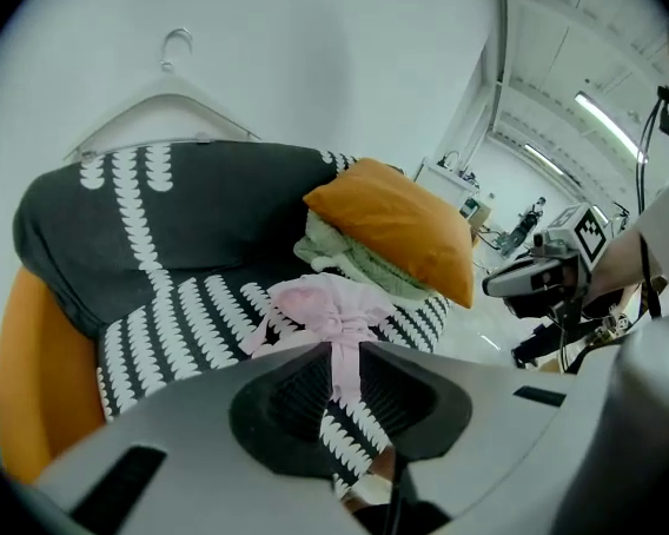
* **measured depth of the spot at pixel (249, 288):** 42.1 centimetres.
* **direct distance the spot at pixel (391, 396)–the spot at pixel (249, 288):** 42.4 centimetres.
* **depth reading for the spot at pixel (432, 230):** 41.5 centimetres.
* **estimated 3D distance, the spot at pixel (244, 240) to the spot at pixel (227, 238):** 4.7 centimetres.
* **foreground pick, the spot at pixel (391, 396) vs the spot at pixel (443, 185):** The spot at pixel (391, 396).
